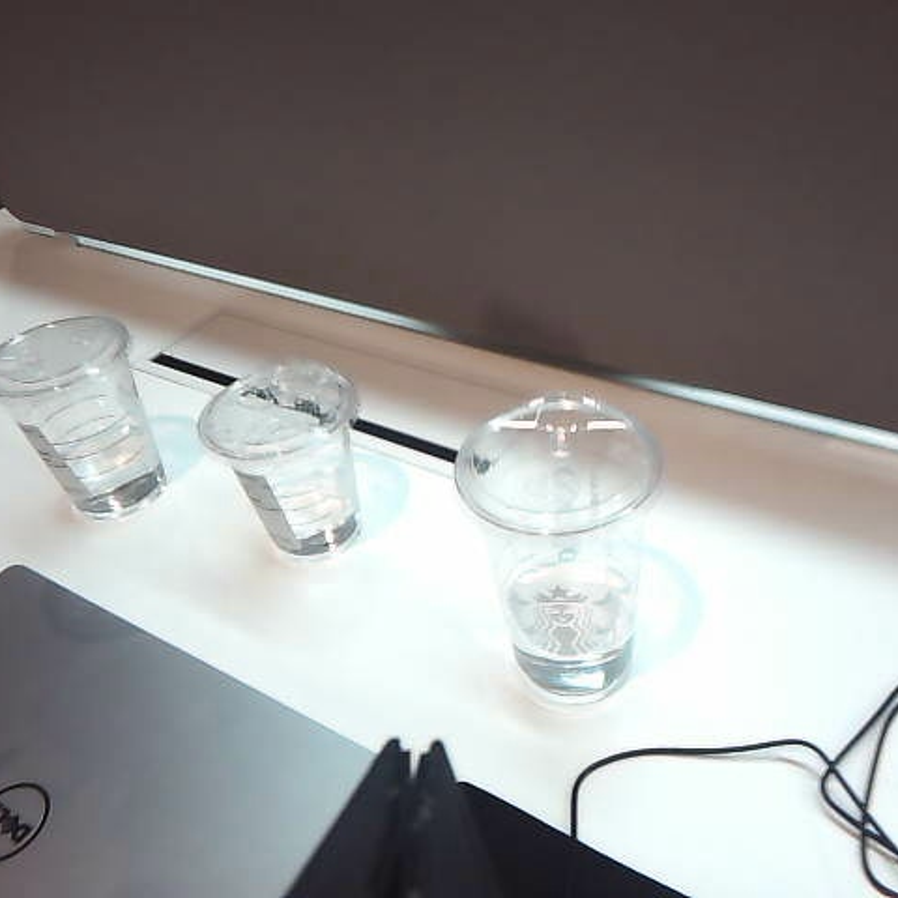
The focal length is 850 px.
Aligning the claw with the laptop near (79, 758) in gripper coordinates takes 21.1 cm left and 28.5 cm down.
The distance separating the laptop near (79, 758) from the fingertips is 42.0 cm.
